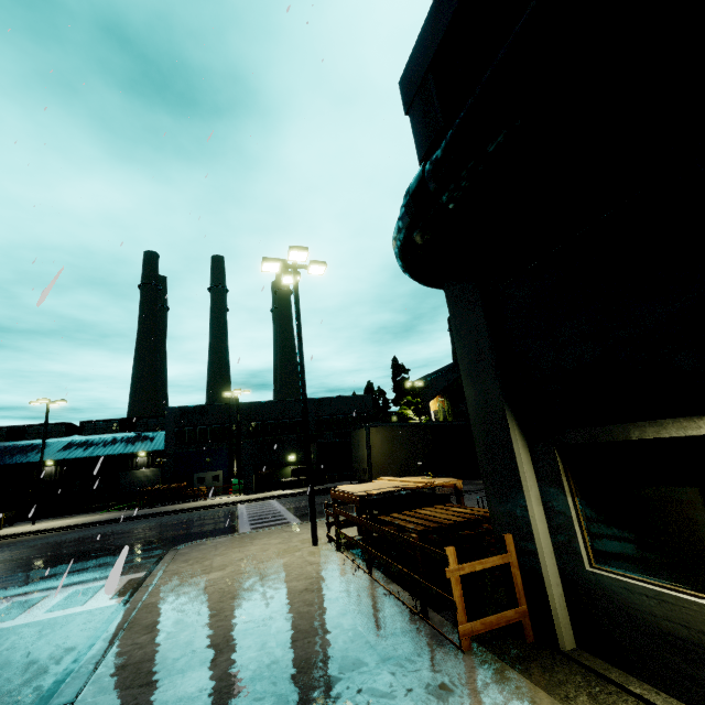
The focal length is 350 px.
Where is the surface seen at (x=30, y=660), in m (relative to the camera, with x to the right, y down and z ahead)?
(-5.74, 5.49, 6.28)

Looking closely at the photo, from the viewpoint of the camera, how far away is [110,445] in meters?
40.8

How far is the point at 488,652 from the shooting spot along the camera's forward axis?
4484 mm

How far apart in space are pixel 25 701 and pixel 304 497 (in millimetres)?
23609

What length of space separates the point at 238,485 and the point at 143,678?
30.1 m

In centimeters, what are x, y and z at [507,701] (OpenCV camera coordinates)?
(159, 359, 363)

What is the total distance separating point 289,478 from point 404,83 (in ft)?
107

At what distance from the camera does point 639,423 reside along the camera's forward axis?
148 inches

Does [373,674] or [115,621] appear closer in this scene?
[373,674]

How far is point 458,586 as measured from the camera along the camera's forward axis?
189 inches

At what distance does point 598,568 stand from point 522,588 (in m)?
1.21

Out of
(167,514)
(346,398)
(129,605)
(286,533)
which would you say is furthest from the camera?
(346,398)

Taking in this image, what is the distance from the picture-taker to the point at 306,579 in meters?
7.96

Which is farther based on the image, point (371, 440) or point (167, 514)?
point (167, 514)

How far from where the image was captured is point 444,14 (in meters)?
6.56

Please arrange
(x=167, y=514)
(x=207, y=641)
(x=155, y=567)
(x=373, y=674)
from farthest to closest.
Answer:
(x=167, y=514), (x=155, y=567), (x=207, y=641), (x=373, y=674)

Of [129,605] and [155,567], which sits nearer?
[129,605]

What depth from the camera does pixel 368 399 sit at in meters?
47.6

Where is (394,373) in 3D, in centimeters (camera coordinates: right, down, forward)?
(538, 272, 4469)

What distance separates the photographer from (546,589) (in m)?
4.69

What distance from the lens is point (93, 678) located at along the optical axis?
4969 millimetres

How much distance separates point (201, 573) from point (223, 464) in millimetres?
33190

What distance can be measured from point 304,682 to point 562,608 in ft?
11.2
